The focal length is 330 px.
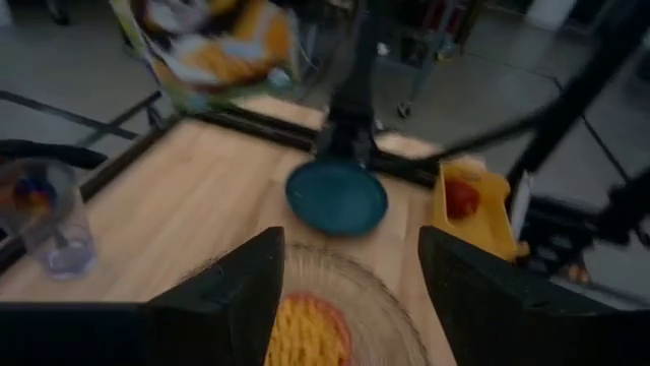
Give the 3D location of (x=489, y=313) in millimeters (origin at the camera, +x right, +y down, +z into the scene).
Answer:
(34, 27, 69)

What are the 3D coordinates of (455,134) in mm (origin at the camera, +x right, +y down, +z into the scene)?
(1036, -413, 2647)

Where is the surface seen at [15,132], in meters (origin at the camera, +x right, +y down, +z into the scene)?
(-1.688, -0.288, 1.765)

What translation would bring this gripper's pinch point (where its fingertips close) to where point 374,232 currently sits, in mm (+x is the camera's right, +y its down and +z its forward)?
(76, 66, 493)

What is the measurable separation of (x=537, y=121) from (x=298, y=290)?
507mm

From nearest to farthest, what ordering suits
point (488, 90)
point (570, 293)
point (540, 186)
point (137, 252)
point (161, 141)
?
point (570, 293) < point (137, 252) < point (161, 141) < point (540, 186) < point (488, 90)

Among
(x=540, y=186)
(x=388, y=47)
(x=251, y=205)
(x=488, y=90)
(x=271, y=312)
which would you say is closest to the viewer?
(x=271, y=312)

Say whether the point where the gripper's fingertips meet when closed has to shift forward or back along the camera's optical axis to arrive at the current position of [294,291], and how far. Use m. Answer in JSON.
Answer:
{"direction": "forward", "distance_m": 0.369}

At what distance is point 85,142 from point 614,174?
3.813 m

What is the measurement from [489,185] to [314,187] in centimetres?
35.9

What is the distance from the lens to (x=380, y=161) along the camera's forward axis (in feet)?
2.405

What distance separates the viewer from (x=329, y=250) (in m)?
0.545

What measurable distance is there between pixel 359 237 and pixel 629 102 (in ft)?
17.116

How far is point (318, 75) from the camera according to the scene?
2.979m

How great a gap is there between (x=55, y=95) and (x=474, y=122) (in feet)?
10.219

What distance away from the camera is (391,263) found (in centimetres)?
55.6

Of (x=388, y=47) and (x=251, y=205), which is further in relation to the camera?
(x=388, y=47)

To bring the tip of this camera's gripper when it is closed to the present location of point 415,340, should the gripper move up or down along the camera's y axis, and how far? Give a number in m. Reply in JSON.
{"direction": "down", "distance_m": 0.198}

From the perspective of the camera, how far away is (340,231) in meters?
0.567

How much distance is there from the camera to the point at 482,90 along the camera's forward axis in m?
3.419

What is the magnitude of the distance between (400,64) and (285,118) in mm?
2421

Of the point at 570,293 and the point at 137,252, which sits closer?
the point at 570,293

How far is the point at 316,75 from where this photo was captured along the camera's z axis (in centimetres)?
297.1

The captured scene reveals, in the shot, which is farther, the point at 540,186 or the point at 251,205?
the point at 540,186

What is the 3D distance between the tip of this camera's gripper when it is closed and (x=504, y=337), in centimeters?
5.2

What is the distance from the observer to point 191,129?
72.0 centimetres

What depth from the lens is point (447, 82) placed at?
11.168 ft
